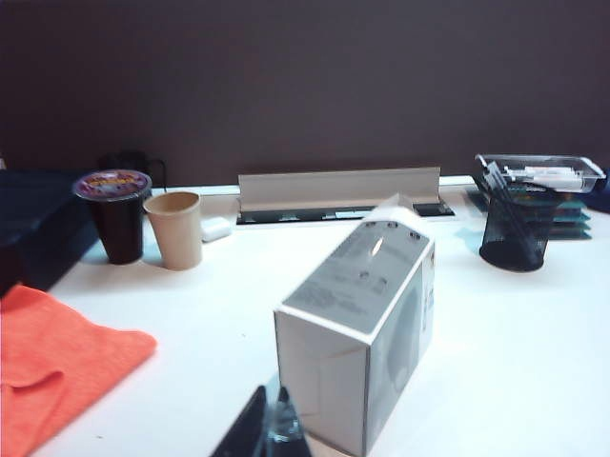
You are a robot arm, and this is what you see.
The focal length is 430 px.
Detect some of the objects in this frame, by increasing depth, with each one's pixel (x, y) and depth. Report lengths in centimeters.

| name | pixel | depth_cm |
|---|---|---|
| white box | [350, 339] | 29.5 |
| orange cloth | [55, 362] | 43.1 |
| beige paper cup | [174, 217] | 55.0 |
| black box | [45, 228] | 55.0 |
| black mesh pen holder | [516, 236] | 57.3 |
| clear plastic tray | [559, 173] | 69.8 |

